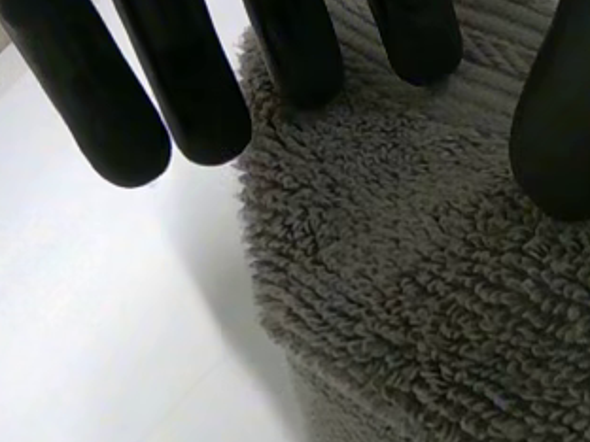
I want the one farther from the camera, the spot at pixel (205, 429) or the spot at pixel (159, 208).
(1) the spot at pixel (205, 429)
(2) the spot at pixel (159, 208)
(2) the spot at pixel (159, 208)
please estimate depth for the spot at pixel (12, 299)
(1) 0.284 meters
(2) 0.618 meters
(1) 0.284 meters
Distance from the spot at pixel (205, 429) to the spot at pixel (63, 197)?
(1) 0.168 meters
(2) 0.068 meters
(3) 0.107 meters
(1) 0.168 meters
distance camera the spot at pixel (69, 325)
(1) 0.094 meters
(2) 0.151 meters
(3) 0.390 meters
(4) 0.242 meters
(4) 0.242 meters
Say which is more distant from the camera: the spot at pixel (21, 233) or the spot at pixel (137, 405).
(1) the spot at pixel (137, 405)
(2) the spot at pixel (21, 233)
(2) the spot at pixel (21, 233)
